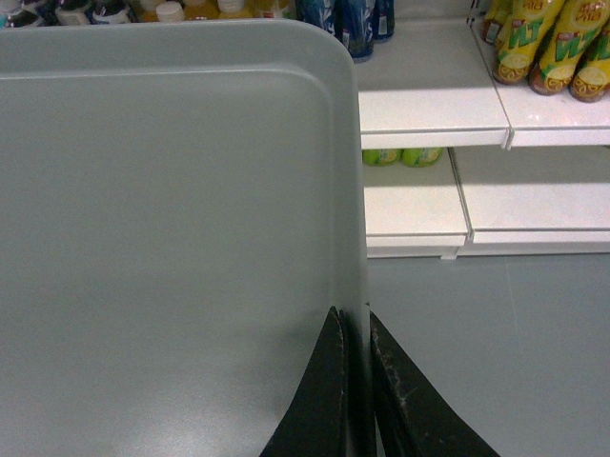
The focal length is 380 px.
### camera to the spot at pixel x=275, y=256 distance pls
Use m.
0.114

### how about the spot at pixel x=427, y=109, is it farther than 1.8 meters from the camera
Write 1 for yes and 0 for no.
0

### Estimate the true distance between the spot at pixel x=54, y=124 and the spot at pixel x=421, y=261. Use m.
0.976

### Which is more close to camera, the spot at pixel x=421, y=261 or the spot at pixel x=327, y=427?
spot at pixel x=327, y=427

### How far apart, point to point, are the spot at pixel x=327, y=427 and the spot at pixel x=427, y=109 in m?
0.763

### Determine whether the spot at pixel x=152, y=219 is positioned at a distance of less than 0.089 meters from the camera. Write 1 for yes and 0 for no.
0

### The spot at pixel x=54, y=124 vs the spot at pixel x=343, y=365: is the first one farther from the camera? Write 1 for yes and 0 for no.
1

